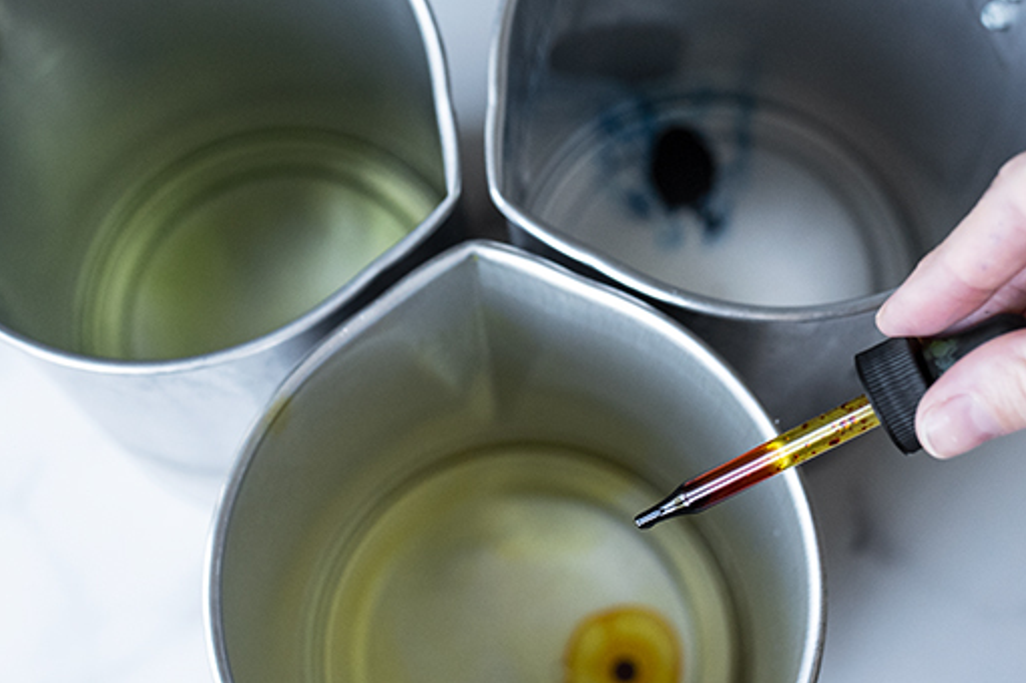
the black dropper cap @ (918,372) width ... 1.8 cm
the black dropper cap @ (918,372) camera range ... 29.9 cm
